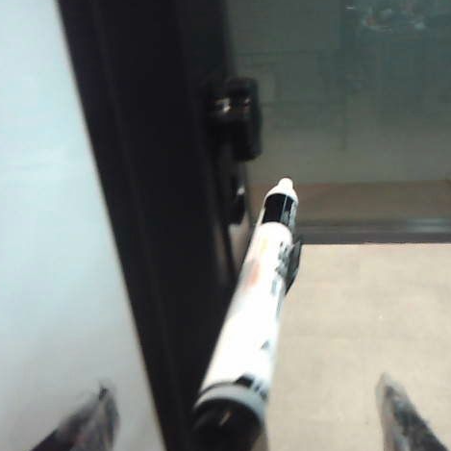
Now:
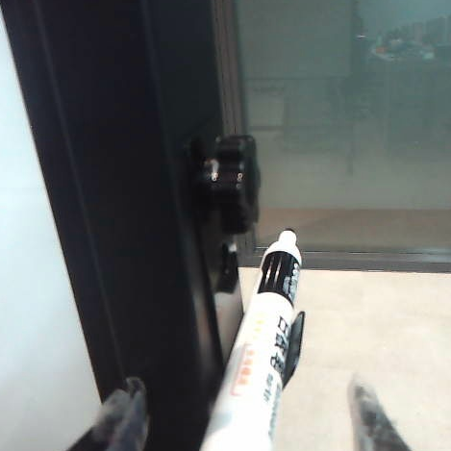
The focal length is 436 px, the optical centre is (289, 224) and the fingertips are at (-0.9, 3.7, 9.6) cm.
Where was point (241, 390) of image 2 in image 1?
[252, 290]
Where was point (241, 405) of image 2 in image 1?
[252, 299]
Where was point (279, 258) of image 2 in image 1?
[278, 198]
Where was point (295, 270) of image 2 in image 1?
[293, 207]
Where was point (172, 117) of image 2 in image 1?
[193, 59]
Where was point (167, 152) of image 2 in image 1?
[190, 87]
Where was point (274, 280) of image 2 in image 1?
[275, 214]
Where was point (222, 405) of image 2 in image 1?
[236, 300]
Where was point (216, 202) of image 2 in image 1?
[228, 133]
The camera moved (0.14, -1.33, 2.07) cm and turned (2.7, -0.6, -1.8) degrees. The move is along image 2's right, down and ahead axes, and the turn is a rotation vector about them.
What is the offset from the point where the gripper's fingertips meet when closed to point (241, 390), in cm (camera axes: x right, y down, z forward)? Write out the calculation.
In image 1: (252, 290)
Lens distortion: small
Corrected for the turn = (252, 290) rotated by (-2.7, 0.6, 1.8) degrees = (254, 310)
Parallax in y = 310 - 390 = -80 px
Pixels from centre = 310 - 224 = 86 px
Depth = (focal length * move down - pixels from centre * move ahead) / parallax = (436 * (-1.33) - 86 * 2.07) / (-80) = (-579.88 - 178.02) / (-80) = -757.9 / (-80) = 9.5 cm
Right of the camera = (x - centre x) * depth / focal length = (241 - 289) * 9.5 / 436 = -1.0 cm
Down from the camera = (y - centre y) * depth / focal length = (390 - 224) * 9.5 / 436 = 3.6 cm
Offset = (right, down, depth) - fingertips = (-1.0, 3.6, 9.5) - (-0.9, 3.7, 9.6) = (-0.1, -0.1, -0.1) cm
Would closing now pinch that exact spot? yes
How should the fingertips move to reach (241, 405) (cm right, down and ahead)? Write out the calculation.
In image 1: (252, 299)
Lens distortion: small
Corrected for the turn = (252, 299) rotated by (-2.7, 0.6, 1.8) degrees = (254, 319)
Parallax in y = 319 - 405 = -86 px
Pixels from centre = 319 - 224 = 95 px
Depth = (focal length * move down - pixels from centre * move ahead) / parallax = (436 * (-1.33) - 95 * 2.07) / (-86) = (-579.88 - 196.65) / (-86) = -776.53 / (-86) = 9.0 cm
Right of the camera = (x - centre x) * depth / focal length = (241 - 289) * 9.0 / 436 = -1.0 cm
Down from the camera = (y - centre y) * depth / focal length = (405 - 224) * 9.0 / 436 = 3.7 cm
Offset = (right, down, depth) - fingertips = (-1.0, 3.7, 9.0) - (-0.9, 3.7, 9.6) = (-0.1, 0.0, -0.6) cm
Would closing now pinch that exact spot? yes
